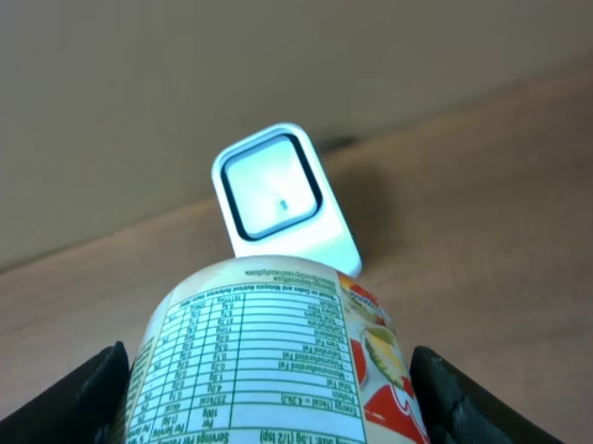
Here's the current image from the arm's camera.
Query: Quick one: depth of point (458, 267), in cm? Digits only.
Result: 31.4
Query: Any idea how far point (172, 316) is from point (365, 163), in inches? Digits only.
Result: 13.7
